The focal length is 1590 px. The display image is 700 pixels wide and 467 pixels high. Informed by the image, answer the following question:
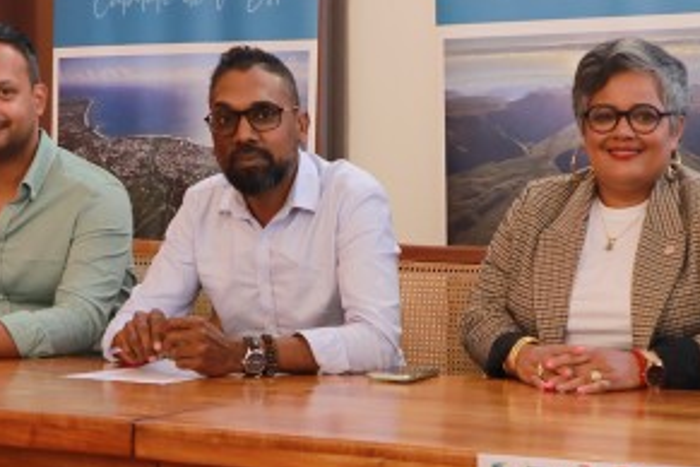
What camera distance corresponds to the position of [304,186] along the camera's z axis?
9.21ft

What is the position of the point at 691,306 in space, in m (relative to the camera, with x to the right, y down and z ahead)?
(0.53, 0.11, 2.49)

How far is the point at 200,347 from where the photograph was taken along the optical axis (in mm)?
2356

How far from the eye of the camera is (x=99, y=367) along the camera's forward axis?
8.30 feet

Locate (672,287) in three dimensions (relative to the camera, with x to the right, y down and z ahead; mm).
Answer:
(501, 84, 2483)

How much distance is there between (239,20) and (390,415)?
2450 millimetres

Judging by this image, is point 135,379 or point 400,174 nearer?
point 135,379

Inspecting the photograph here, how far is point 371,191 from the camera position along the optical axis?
9.19 feet

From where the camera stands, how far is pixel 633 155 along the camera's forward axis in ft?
8.28

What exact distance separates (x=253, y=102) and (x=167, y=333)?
0.50 metres

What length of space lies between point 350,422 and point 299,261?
100 centimetres

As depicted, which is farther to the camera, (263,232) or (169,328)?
(263,232)

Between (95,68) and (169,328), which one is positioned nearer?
(169,328)

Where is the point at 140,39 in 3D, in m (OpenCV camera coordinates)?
(-0.56, -0.52, 4.30)

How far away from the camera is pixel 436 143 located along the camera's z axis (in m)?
4.33

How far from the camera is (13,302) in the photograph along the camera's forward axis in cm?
307

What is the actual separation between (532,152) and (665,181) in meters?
1.47

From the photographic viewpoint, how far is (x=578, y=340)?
256 centimetres

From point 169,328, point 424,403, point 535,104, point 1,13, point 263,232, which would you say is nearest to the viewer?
point 424,403

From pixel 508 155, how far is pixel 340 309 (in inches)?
53.6

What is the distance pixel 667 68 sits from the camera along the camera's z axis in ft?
8.25

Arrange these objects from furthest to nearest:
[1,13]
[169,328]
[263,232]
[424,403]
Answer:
[1,13] > [263,232] > [169,328] > [424,403]

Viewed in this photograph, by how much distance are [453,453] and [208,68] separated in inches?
109
